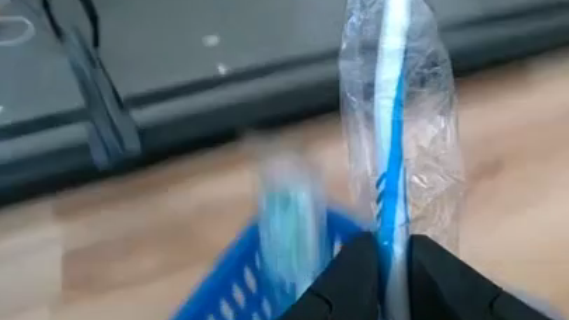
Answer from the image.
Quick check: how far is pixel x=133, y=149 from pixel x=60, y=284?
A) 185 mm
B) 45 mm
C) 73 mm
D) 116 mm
C) 73 mm
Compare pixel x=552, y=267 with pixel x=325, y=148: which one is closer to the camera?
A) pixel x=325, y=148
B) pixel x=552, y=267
B) pixel x=552, y=267
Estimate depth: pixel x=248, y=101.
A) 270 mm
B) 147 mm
A) 270 mm
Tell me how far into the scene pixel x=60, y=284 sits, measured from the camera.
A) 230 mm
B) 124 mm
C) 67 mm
A) 230 mm
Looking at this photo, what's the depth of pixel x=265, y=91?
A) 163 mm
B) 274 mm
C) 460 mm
B) 274 mm
